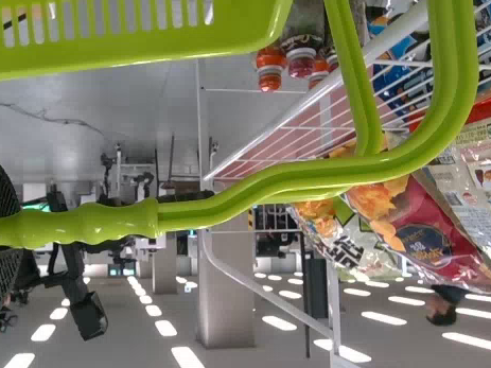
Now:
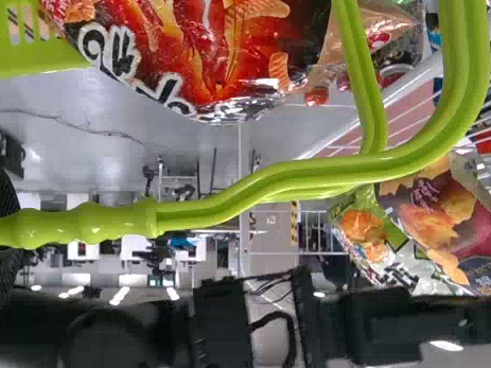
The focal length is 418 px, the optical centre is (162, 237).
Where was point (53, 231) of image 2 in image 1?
moved
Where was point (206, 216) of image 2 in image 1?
moved
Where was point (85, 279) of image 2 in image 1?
[45, 270]
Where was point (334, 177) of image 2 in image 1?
moved
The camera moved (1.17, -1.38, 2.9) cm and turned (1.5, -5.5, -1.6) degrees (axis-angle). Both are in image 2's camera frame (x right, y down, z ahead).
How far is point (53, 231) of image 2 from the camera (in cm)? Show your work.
In image 1: it moved, so can't triangulate
Depth by eye ≈ 14.0 cm
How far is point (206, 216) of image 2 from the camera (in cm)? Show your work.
In image 1: it moved, so can't triangulate
Depth by eye ≈ 14.4 cm
